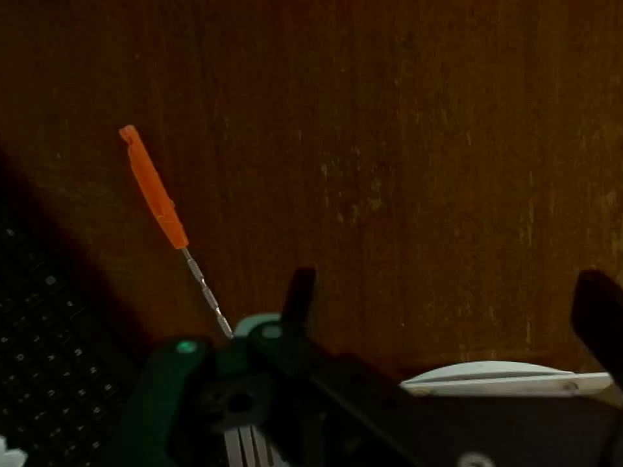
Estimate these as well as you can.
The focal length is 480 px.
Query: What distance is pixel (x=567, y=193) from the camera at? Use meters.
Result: 0.375 m
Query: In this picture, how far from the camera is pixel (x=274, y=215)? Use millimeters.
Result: 395 mm
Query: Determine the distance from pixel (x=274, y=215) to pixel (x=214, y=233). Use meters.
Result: 0.052 m
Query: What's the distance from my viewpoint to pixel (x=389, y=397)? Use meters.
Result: 0.085 m
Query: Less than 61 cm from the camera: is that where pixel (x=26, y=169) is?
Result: yep
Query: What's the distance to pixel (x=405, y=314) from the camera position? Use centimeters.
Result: 40.2 cm
